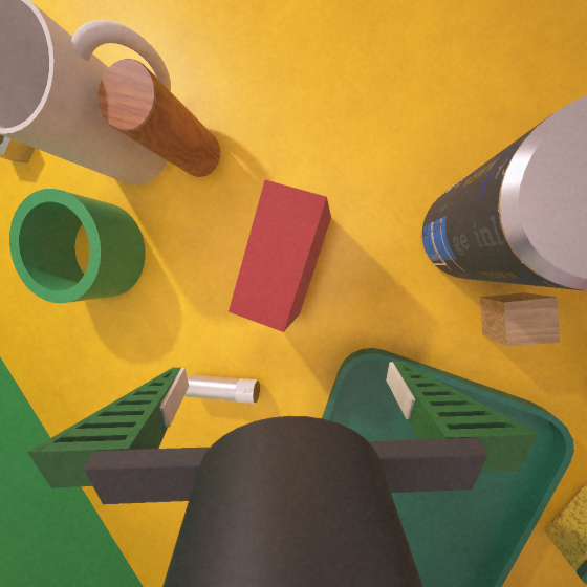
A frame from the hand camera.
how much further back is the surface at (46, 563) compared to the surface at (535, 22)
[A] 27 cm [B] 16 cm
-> B
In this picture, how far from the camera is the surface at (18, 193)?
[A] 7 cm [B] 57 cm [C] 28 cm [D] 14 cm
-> C
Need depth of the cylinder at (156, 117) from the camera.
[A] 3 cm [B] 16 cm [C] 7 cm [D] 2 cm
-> B
